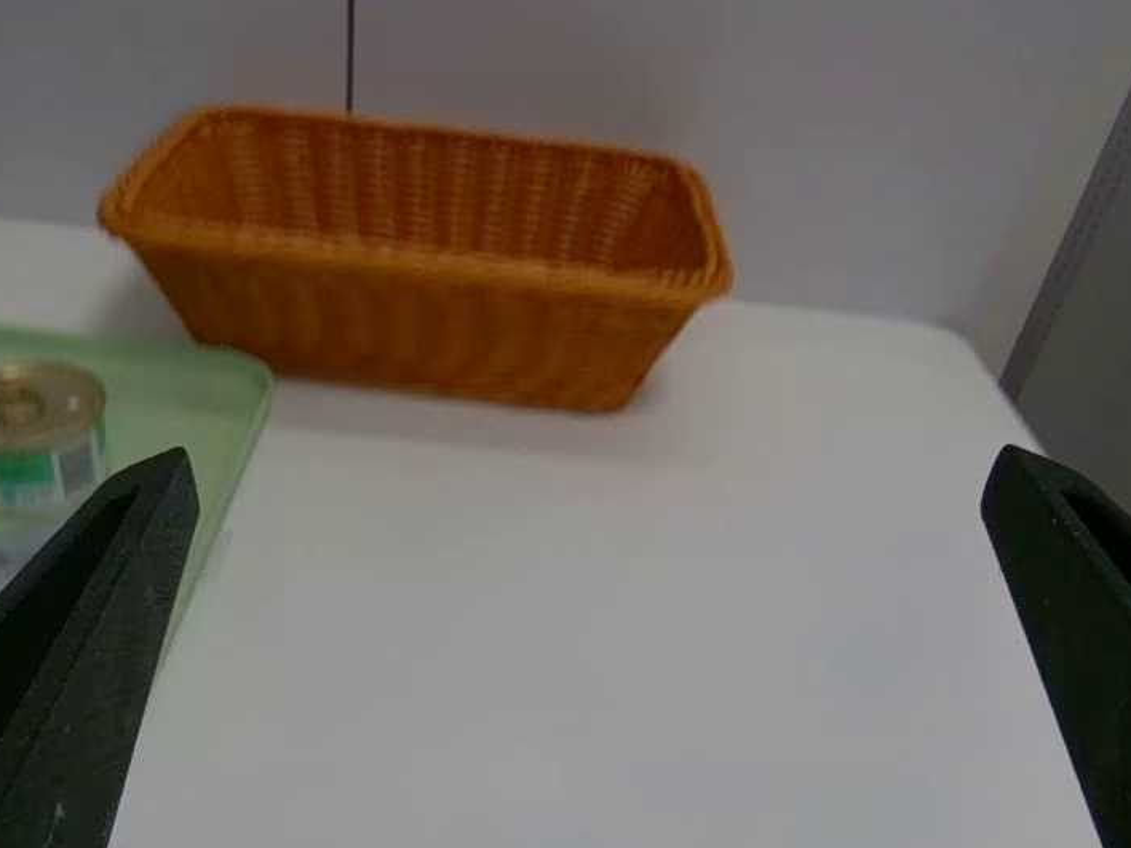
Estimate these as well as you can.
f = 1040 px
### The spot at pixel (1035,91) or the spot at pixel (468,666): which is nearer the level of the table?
The spot at pixel (468,666).

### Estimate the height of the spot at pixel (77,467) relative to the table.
~0.02m.

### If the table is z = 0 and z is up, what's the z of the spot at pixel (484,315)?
~0.06m.

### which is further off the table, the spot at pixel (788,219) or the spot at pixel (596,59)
The spot at pixel (596,59).

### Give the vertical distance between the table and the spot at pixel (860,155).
~0.10m.

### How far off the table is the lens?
~0.27m.

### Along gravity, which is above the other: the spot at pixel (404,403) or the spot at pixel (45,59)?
The spot at pixel (45,59).

